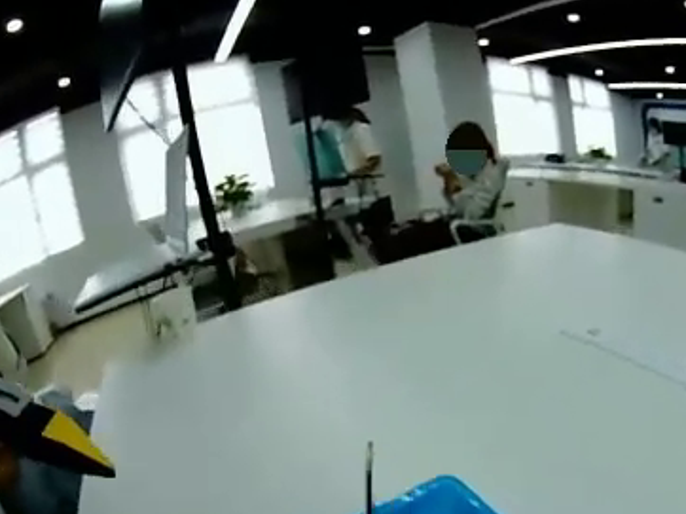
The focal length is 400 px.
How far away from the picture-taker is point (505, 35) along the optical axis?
410.0 centimetres

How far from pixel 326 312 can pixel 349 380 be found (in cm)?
22.1

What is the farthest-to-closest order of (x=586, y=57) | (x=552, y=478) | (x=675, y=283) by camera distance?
1. (x=586, y=57)
2. (x=675, y=283)
3. (x=552, y=478)

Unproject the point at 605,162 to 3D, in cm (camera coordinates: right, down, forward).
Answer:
(345.3, -147.3, 447.9)

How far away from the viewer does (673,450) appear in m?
0.21

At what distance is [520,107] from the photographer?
4.91 meters

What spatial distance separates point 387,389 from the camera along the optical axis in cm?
38.6

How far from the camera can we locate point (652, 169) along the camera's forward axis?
404.6cm

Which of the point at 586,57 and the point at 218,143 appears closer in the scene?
the point at 218,143

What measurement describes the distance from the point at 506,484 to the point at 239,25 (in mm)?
3696

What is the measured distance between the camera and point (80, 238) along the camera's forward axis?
357.8 cm

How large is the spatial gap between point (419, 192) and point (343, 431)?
172.79 inches

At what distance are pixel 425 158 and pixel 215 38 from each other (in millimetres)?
2606

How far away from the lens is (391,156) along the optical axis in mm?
4668

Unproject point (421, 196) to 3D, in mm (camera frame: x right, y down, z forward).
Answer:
(881, -711, 4491)

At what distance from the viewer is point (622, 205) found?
314.1 cm

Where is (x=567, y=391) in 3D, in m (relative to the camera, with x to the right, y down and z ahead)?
(0.215, 0.120, 0.323)

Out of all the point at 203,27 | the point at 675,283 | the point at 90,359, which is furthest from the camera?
the point at 203,27

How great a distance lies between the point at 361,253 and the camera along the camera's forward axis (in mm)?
2467

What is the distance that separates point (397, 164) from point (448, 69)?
4.382 feet

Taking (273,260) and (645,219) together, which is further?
(273,260)

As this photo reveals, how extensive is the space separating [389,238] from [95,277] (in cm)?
171.6

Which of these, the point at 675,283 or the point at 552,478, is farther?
the point at 675,283
